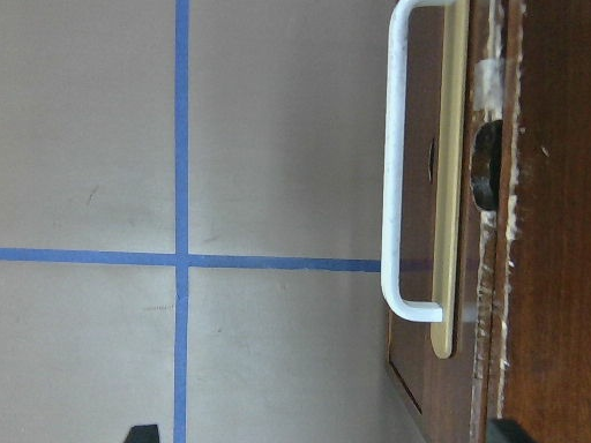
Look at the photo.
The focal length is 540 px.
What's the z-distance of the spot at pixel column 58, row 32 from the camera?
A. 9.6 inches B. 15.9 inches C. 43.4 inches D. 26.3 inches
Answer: B
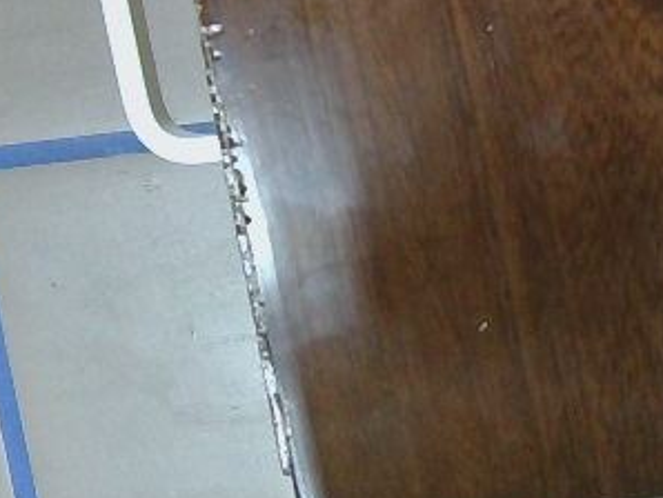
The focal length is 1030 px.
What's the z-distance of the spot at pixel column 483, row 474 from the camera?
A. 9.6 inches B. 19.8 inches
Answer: A
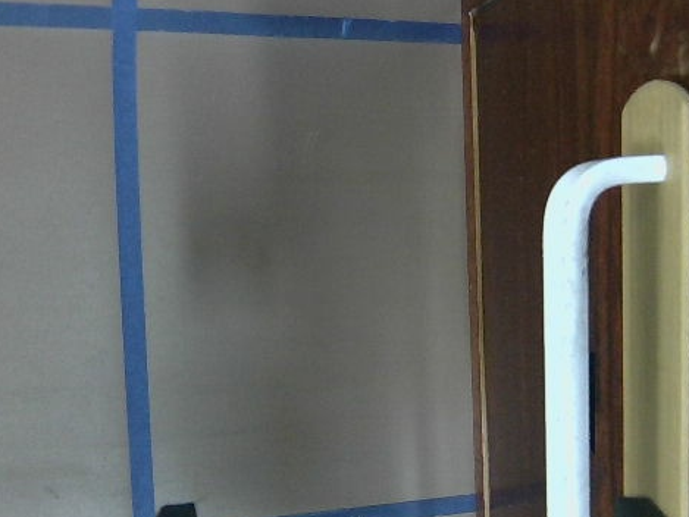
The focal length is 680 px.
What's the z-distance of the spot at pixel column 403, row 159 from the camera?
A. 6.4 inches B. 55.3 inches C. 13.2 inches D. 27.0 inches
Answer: C
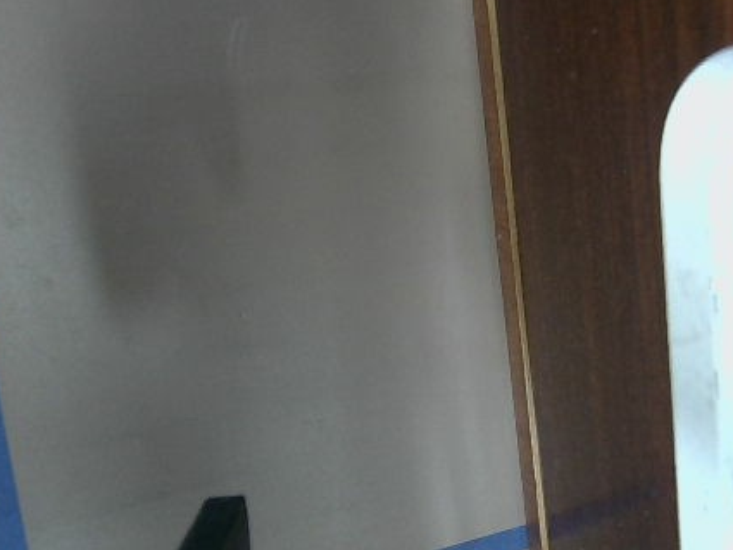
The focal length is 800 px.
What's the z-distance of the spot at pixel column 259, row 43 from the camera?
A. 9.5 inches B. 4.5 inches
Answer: A
